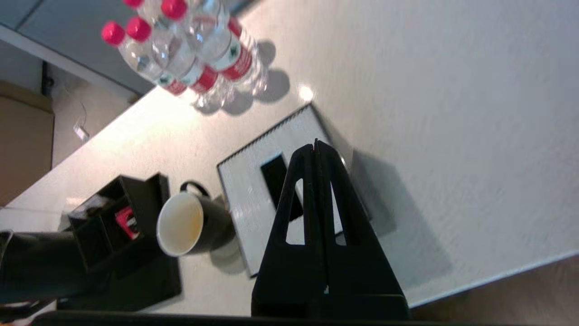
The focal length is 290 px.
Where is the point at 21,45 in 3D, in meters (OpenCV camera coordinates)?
(-1.362, -0.600, 1.463)

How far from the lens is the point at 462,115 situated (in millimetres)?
362

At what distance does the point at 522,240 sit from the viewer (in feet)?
1.002

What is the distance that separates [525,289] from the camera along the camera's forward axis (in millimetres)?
848

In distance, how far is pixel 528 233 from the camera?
0.998ft

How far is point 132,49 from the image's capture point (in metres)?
0.449

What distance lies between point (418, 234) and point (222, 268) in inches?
12.17

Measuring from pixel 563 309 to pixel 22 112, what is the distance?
11.714ft

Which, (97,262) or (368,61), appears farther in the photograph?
(97,262)

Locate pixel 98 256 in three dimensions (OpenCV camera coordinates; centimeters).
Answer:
(-37.8, 18.3, 56.8)

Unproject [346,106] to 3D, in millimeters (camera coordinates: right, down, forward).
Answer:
(86, -88, 444)

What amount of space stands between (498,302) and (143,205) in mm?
1019

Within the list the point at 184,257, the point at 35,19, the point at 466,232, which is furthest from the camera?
the point at 35,19

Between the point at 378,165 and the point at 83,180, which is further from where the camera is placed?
the point at 83,180

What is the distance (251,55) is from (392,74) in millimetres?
226

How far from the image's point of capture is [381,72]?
430mm

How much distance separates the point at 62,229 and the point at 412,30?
0.879 meters

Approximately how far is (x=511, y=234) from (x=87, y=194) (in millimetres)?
840

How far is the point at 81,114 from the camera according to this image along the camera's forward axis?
243.1cm

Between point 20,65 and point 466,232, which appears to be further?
point 20,65

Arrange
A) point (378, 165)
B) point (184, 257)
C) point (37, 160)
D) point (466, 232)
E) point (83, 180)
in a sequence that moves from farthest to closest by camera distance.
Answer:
point (37, 160) → point (83, 180) → point (184, 257) → point (378, 165) → point (466, 232)

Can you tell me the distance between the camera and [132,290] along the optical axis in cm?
56.4

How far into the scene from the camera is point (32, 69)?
2802 millimetres
